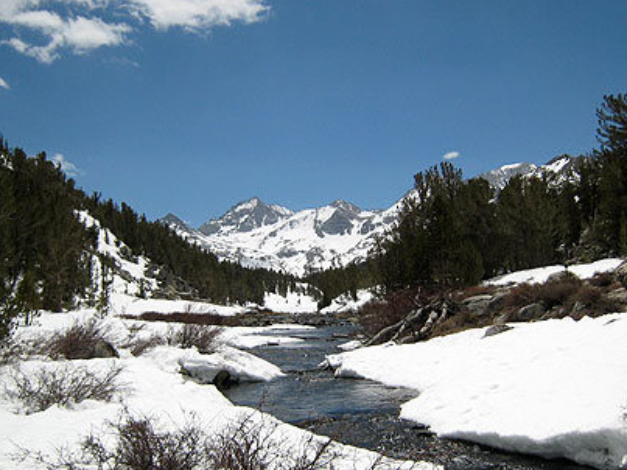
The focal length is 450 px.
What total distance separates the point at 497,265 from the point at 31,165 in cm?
4466

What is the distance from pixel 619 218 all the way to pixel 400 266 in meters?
17.2

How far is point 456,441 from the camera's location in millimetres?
9101

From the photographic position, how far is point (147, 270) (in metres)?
78.5

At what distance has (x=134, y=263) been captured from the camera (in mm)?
78406

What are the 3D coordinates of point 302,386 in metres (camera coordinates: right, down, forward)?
(-0.39, 5.65, 16.21)

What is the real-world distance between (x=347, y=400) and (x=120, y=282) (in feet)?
178

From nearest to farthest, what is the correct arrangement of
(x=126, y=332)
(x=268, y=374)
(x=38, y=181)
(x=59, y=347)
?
1. (x=59, y=347)
2. (x=268, y=374)
3. (x=126, y=332)
4. (x=38, y=181)

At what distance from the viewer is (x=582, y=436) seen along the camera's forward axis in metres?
7.63

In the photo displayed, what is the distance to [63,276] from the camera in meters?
32.6

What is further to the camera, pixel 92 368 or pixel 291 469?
pixel 92 368

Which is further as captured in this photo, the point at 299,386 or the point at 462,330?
the point at 462,330

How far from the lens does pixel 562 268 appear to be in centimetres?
2928

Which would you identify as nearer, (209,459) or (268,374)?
(209,459)

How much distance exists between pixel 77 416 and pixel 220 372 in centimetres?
1060

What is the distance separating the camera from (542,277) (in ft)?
91.5

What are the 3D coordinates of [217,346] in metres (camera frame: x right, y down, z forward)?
(-4.56, 5.34, 21.06)

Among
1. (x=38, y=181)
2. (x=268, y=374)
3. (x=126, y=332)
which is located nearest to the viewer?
(x=268, y=374)

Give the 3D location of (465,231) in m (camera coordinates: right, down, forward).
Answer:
(14.29, -0.20, 42.04)

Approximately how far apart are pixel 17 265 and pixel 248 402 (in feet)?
62.7

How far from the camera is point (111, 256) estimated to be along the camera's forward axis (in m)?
68.9

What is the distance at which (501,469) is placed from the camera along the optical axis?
7.58 meters

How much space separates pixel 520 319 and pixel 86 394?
655 inches
